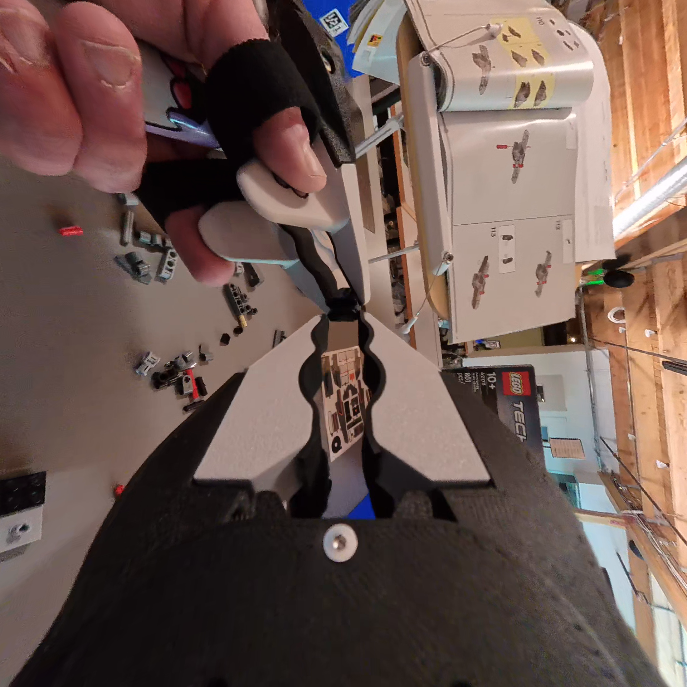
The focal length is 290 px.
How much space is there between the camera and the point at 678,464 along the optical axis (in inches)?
165.21

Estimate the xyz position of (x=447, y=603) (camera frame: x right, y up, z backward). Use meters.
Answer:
(0.015, -0.039, -0.043)

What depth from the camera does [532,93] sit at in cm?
30.4

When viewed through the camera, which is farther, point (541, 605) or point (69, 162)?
point (69, 162)

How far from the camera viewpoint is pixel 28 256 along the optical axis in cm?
15.8

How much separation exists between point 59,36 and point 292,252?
0.099 meters

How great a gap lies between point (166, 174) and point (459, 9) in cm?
37.8

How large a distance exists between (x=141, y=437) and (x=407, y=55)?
0.427m

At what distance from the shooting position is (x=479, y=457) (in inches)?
2.69

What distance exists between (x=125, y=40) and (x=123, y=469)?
0.705ft

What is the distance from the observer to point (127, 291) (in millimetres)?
199

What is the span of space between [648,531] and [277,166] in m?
7.303

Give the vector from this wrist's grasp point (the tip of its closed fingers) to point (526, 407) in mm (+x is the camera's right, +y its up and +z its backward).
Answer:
(300, -119, -321)

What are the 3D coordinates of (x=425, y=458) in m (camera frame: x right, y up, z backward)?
(0.019, -0.027, -0.068)

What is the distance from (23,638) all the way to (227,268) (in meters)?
0.212

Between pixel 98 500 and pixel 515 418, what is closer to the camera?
pixel 98 500

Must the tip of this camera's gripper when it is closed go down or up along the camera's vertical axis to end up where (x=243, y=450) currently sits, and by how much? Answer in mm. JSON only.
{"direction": "down", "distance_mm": 41}

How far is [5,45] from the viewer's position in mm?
68

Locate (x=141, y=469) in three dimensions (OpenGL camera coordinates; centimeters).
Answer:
(-4.6, -2.9, -6.5)

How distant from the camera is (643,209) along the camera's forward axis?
3198mm

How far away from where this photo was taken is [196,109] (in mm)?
110

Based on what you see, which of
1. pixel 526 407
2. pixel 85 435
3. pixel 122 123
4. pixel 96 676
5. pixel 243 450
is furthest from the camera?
pixel 526 407

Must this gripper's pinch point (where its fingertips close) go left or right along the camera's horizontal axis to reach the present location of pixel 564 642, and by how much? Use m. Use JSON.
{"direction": "right", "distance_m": 0.030}

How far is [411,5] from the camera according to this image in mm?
282

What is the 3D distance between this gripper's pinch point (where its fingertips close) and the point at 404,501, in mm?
106

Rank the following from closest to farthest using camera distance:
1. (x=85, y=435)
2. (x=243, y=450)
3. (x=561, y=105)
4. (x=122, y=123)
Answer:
1. (x=243, y=450)
2. (x=122, y=123)
3. (x=85, y=435)
4. (x=561, y=105)
